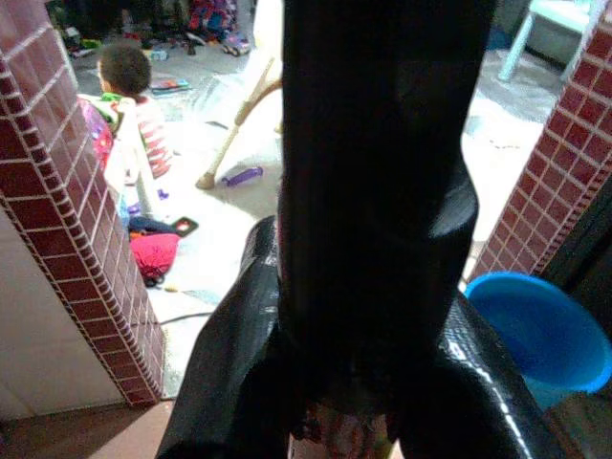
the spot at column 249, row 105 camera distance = 1226 millimetres
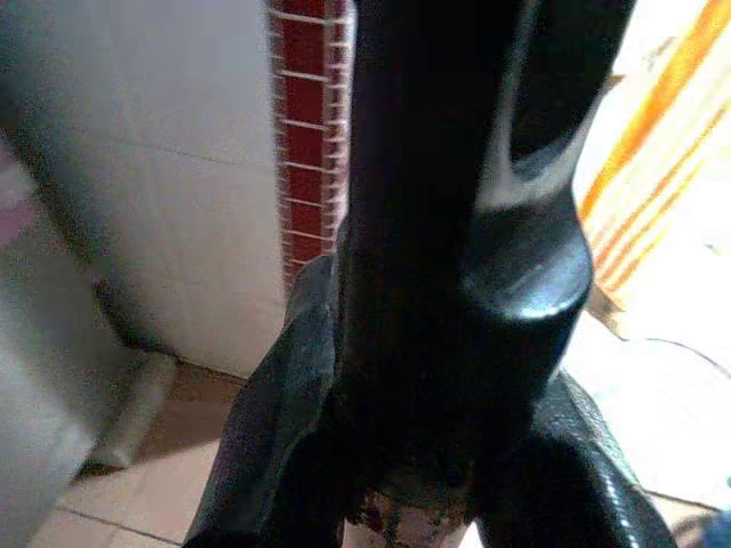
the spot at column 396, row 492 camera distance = 63 millimetres
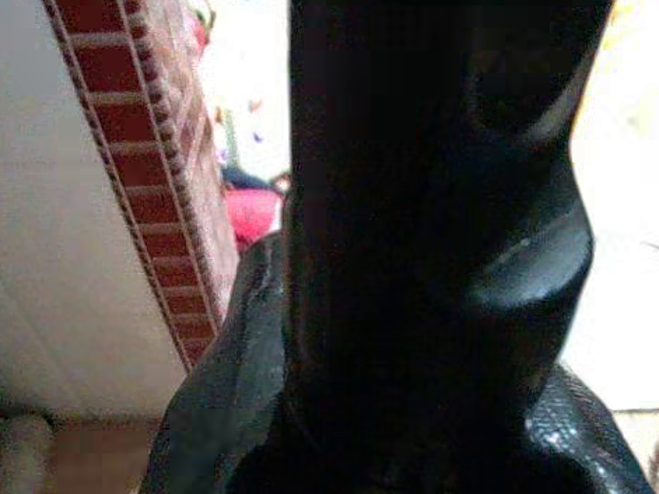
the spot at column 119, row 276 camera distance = 647 millimetres
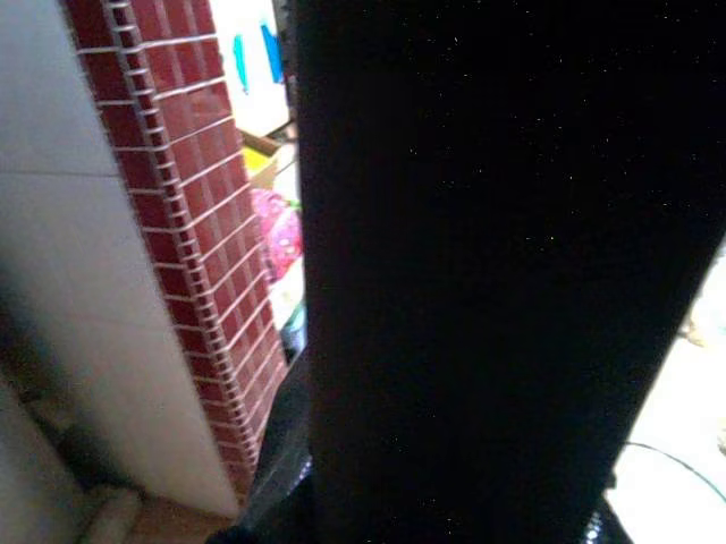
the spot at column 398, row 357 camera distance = 63 millimetres
